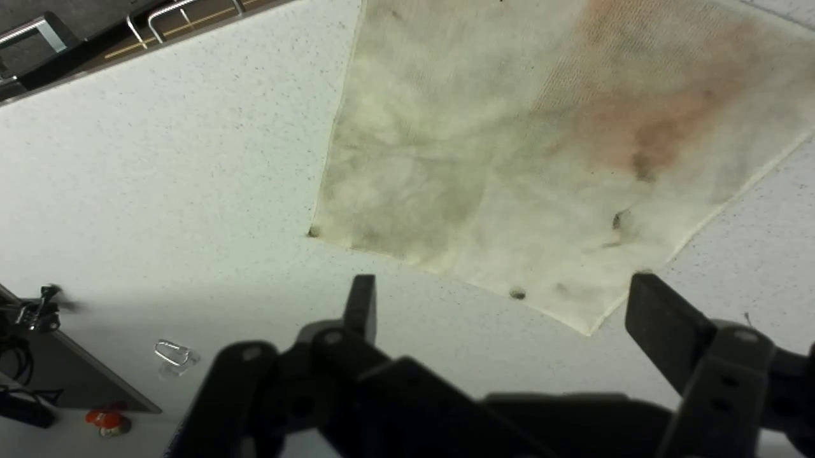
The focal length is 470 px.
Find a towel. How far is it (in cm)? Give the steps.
Location: (509, 140)
Edges: (324, 167), (773, 167)
Size in pixels = 773 - 324 = 449 px
Actual size ≈ 32.3 cm
Distance from the camera = focal length × actual size / size in pixels = 470 × 32.3 / 449 = 33.8 cm
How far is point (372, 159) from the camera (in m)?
0.377
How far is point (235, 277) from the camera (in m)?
0.527
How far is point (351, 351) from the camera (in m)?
0.110
